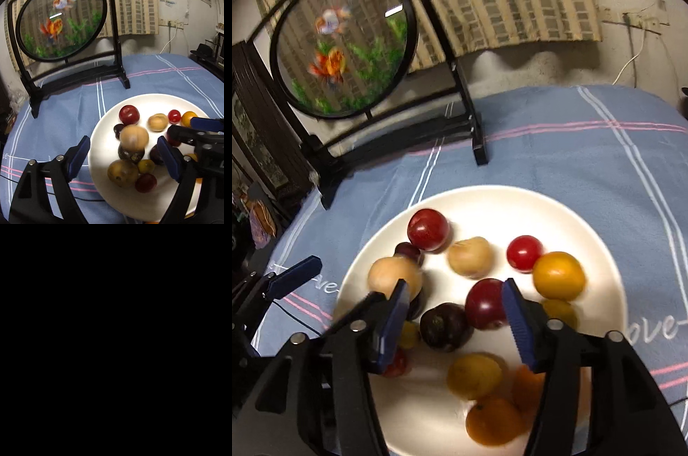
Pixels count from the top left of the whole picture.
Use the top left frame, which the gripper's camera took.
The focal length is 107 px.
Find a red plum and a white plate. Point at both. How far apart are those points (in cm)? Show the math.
Red plum: at (129, 114), depth ≈ 19.7 cm
White plate: at (149, 102), depth ≈ 24.0 cm
Gap across the image ≈ 5.5 cm
Depth gap = 24.0 - 19.7 = 4.3 cm
Straight-line distance = √(gap across the image² + depth gap²) = √(5.5² + 4.3²) = 7.0 cm
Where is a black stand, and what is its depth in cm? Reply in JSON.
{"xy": [125, 82], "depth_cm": 32.7}
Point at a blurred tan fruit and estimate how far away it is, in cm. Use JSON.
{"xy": [133, 138], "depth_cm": 14.4}
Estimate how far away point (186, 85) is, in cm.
30.2
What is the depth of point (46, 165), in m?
0.06
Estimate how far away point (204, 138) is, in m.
0.07
